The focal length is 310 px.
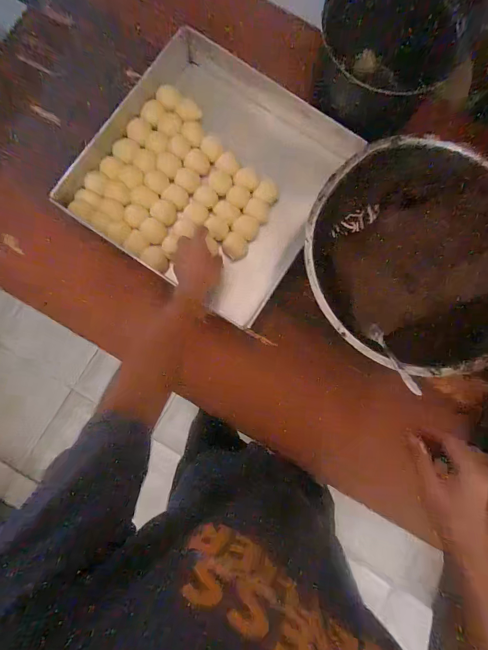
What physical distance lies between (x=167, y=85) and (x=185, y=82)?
0.034 metres

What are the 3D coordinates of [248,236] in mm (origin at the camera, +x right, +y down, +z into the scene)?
(9, -169, 598)

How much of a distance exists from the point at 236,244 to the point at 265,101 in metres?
0.307

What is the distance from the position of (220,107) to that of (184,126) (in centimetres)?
8.7

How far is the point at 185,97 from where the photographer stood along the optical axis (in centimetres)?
60.6

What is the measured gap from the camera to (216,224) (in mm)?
587

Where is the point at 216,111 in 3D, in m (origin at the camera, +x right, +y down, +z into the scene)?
(-0.054, -0.427, 0.624)

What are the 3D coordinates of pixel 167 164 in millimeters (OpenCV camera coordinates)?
(-145, -304, 591)

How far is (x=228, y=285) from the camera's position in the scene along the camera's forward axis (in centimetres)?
60.9

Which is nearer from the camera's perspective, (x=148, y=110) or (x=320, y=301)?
(x=320, y=301)

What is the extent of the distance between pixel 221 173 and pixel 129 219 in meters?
0.197

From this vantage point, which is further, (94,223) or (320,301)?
(94,223)

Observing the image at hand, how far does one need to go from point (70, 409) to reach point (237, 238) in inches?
15.50

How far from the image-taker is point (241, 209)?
0.596 metres

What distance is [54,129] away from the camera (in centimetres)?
61.0

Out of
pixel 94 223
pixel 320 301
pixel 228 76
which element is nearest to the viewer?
pixel 320 301

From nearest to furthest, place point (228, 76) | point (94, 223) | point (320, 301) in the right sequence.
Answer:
point (320, 301)
point (94, 223)
point (228, 76)

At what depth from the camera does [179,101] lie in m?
0.604

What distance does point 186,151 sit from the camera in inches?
23.58

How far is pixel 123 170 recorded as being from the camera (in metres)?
0.576

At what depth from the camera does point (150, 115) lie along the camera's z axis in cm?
59.6

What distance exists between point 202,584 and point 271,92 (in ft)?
2.506
